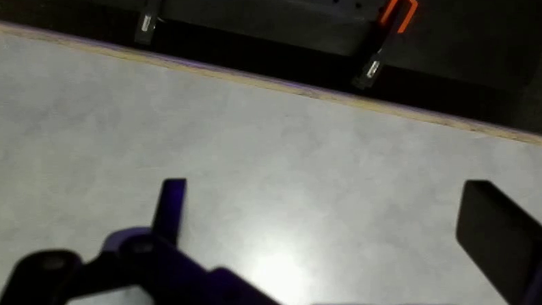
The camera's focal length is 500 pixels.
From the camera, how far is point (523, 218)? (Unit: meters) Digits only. 0.137
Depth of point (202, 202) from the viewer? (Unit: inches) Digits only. 21.8
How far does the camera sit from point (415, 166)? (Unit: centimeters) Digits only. 56.9
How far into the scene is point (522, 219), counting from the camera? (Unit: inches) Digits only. 5.3
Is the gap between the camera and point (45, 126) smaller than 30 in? yes
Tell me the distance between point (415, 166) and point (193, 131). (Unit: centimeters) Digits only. 24.8
